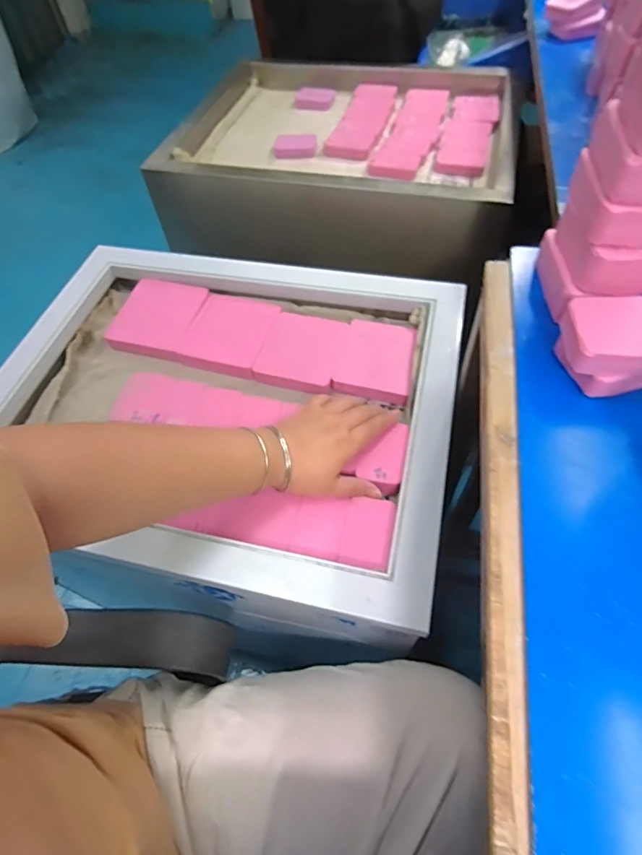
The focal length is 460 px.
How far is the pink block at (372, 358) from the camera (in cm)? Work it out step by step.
Opposite edges: (382, 322), (367, 399)
True size ≈ 9.2 cm
Apparent size = √((382 - 367)² + (399 - 322)²) = 78 px
Depth = focal length × true size / apparent size = 460 × 9.2 / 78 = 54.3 cm
